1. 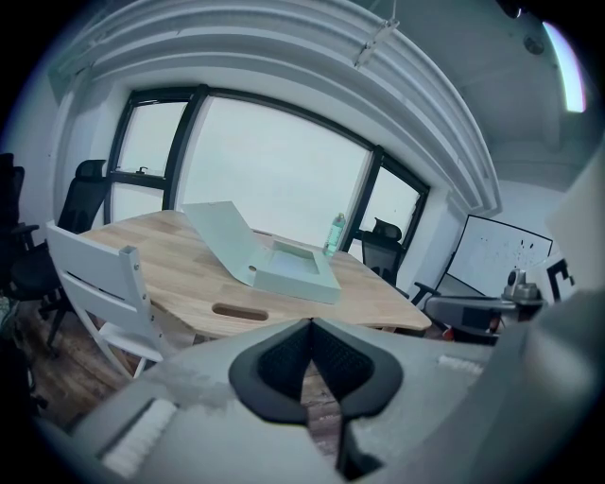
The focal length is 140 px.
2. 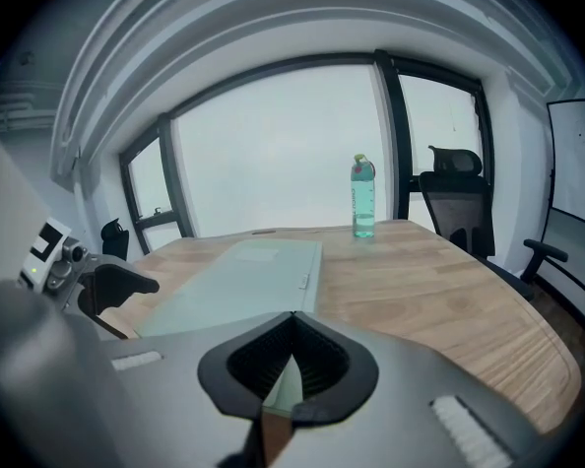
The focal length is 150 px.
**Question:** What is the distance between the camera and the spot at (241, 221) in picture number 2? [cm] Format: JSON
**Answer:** {"value_cm": 108.7}

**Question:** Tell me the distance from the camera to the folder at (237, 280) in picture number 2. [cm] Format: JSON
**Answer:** {"value_cm": 22.3}

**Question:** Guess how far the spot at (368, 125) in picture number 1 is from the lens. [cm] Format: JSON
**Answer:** {"value_cm": 87.1}

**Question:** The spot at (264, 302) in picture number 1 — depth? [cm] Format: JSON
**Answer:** {"value_cm": 32.0}

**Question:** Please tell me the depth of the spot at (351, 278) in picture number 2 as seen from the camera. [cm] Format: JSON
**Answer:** {"value_cm": 29.3}

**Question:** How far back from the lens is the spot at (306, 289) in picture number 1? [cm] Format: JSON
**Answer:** {"value_cm": 37.2}

